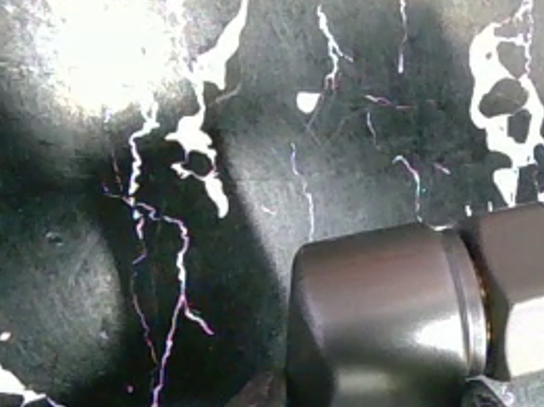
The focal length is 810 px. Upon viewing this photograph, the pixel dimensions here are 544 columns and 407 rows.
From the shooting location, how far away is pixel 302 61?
8.13 inches

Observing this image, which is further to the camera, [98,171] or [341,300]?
[98,171]

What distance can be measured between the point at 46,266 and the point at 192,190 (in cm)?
3.8

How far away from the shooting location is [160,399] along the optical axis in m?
0.213

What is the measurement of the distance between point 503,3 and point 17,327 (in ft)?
0.500

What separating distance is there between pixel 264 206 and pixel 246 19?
0.151 feet

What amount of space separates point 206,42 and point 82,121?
0.034 meters

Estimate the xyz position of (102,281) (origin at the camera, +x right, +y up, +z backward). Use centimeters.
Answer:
(-4.0, -1.9, -20.0)

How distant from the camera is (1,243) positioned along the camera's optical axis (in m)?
0.190

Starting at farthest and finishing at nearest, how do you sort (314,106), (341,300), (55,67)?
1. (314,106)
2. (55,67)
3. (341,300)

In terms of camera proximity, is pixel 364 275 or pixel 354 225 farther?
pixel 354 225

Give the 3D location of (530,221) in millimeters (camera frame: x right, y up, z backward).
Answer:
(45, -3, -136)

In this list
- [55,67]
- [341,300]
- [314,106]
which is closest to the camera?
[341,300]

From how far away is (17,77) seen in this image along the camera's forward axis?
0.183 meters

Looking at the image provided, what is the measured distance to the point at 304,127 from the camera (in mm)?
211

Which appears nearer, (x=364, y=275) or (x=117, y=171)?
(x=364, y=275)

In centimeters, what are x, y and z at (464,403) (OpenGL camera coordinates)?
(3.1, -3.2, -12.5)

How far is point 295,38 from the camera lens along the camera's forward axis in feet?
0.671

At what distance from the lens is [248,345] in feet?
0.719

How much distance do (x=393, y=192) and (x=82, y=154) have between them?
3.29 inches

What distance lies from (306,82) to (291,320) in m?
0.090

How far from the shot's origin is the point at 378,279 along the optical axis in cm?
12.9

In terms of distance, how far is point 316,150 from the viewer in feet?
0.700
